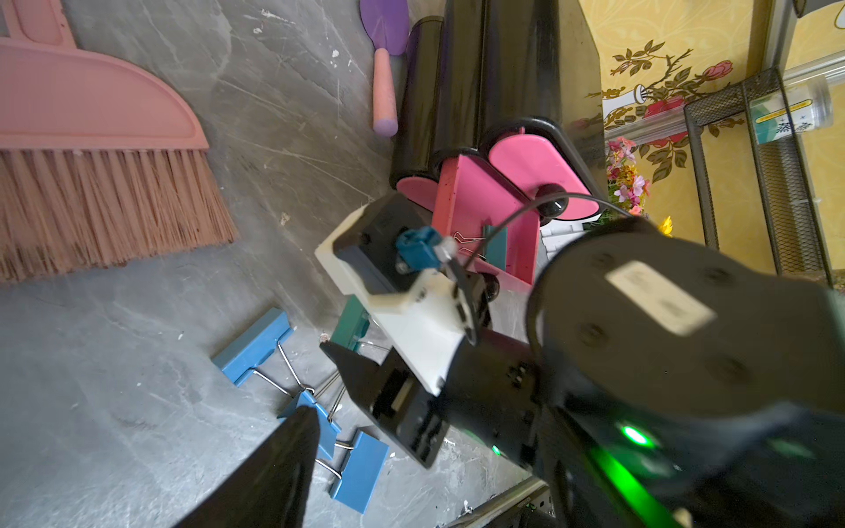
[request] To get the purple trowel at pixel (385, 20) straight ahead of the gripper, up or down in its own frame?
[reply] Go up.
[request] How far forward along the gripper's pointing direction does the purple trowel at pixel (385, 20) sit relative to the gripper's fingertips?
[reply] The purple trowel at pixel (385, 20): 0.365 metres.
